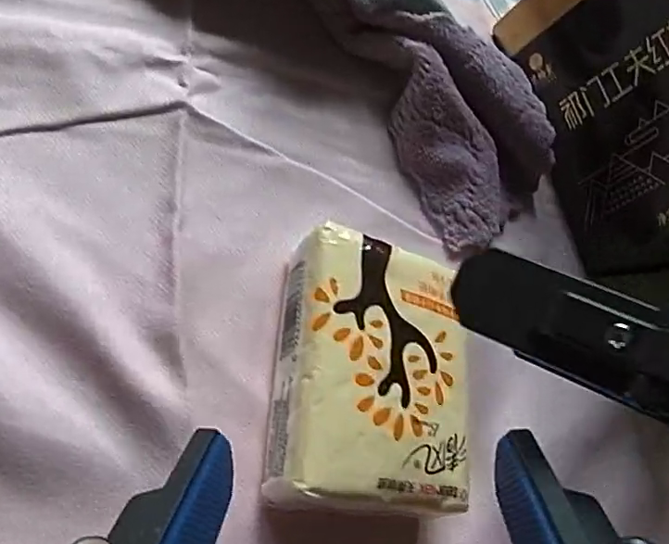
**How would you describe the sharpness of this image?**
The image is somewhat soft, with fine details slightly blurred.

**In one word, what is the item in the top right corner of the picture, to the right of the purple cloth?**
Box

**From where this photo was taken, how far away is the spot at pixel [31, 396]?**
11.8 cm.

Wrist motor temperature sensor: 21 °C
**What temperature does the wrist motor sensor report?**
21 °C

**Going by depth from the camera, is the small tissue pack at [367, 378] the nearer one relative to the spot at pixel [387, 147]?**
Yep.

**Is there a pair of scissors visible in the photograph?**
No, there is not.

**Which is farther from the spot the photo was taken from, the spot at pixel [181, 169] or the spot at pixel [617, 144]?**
The spot at pixel [617, 144].

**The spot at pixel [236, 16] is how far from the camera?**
19.5 cm.

